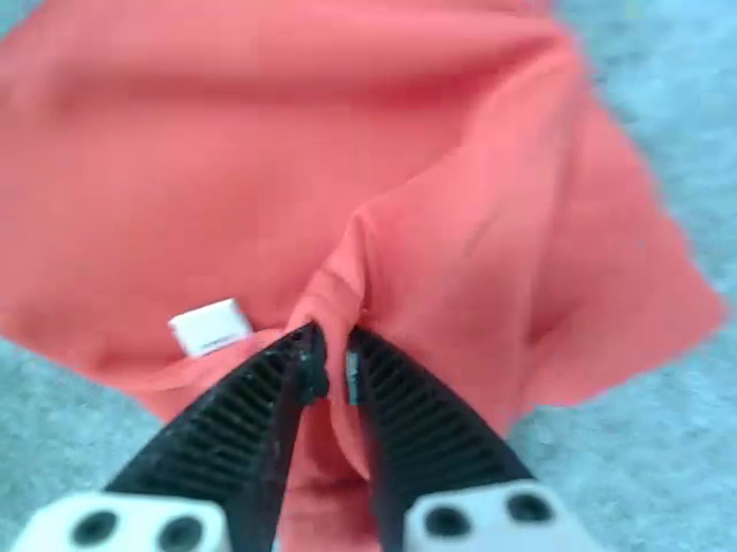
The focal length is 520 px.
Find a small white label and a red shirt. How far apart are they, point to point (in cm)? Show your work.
Small white label: at (210, 328), depth: about 15.7 cm
Red shirt: at (438, 220), depth: about 14.8 cm
Offset across the image: about 7.4 cm
Depth offset = 15.7 - 14.8 = 0.9 cm
Straight-line distance = sqrt(offset across the image^2 + depth offset^2) = sqrt(7.4^2 + 0.9^2) = 7.5 cm
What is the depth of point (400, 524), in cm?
7.6
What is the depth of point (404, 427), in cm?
9.8
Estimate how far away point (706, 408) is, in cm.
17.3
